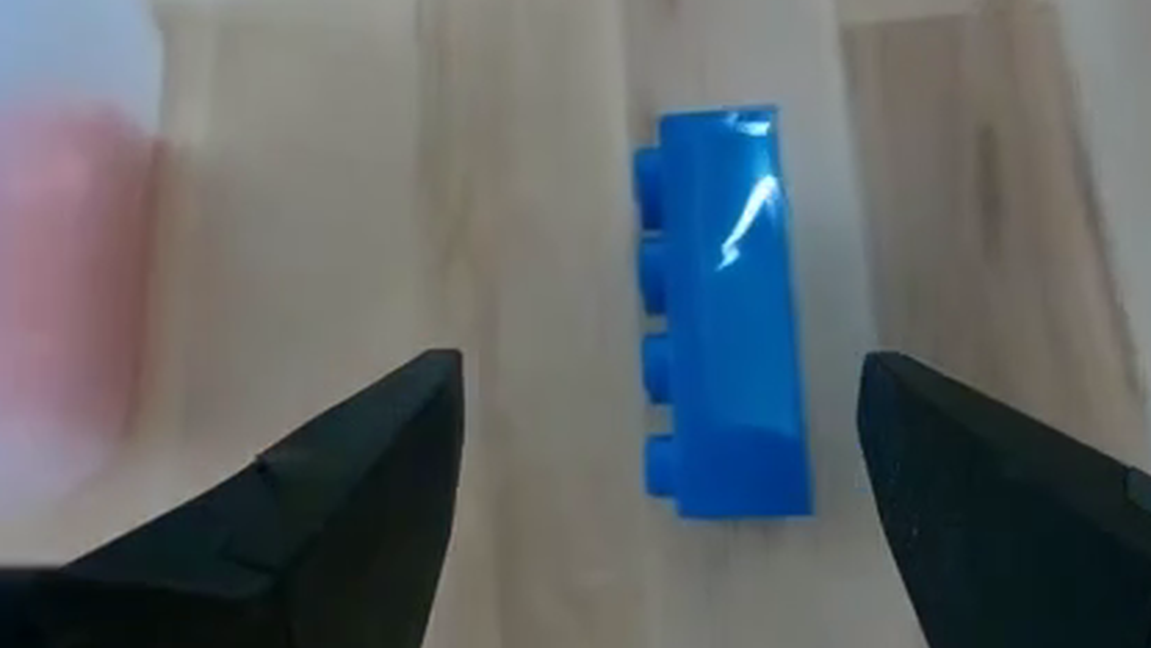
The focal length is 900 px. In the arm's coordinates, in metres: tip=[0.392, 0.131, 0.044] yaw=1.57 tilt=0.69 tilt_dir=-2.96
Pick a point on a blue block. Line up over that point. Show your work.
Blue block: at (726, 314)
Where the gripper would land: (689, 424)
Error right in the picture: about 0.007 m
Error up in the picture: about 0.017 m
Picture right, in the arm's axes = (cos(yaw), sin(yaw)) = (cos(1.57), sin(1.57)) = (0.001, 1.000)
Picture up, in the arm's axes = (-sin(yaw), cos(yaw)) = (-1.000, 0.001)
Move = error right * picture right + error up * picture up = 0.007 * (0.001, 1.000) + 0.017 * (-1.000, 0.001) = (-0.017, 0.007) m
Target = tip + move = (0.392, 0.131) + (-0.017, 0.007) = (0.375, 0.138) m
Distance to move = sqrt((-0.017)^2 + 0.007^2) = 0.018 m
Lined up before the move (within 0.02 m)? 0.018 < 0.02, so yes
